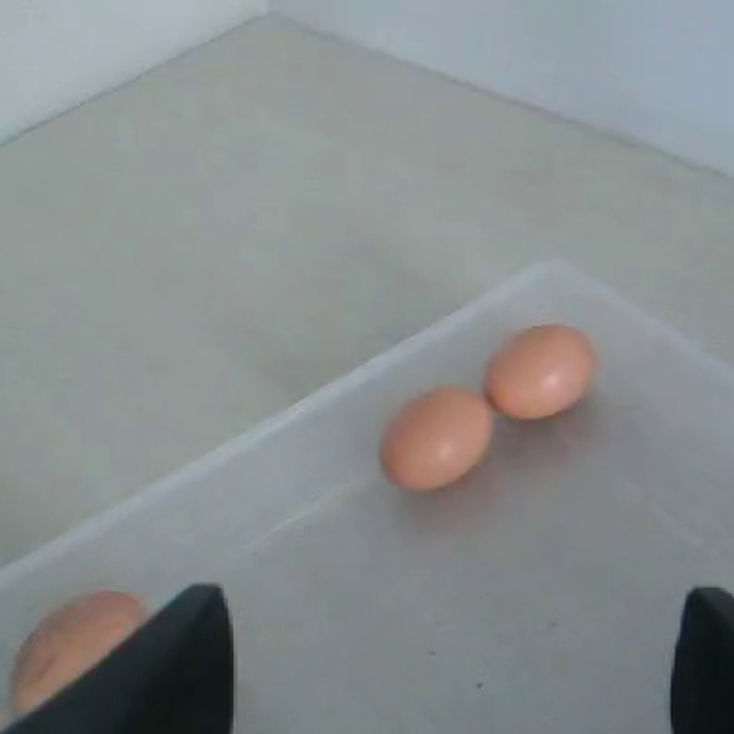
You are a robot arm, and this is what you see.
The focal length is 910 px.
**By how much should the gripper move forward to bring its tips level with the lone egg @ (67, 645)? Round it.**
Still 19 cm.

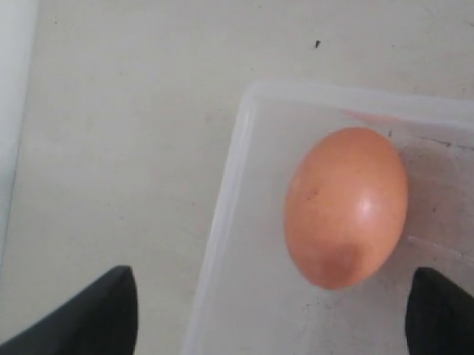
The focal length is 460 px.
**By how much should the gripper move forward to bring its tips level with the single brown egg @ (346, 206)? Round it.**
Still 3 cm.

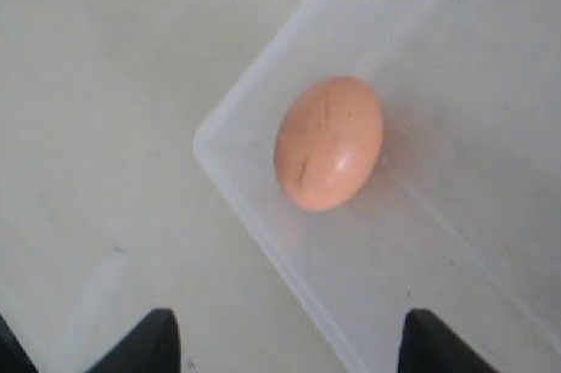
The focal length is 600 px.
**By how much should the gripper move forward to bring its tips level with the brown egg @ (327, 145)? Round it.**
Still 12 cm.

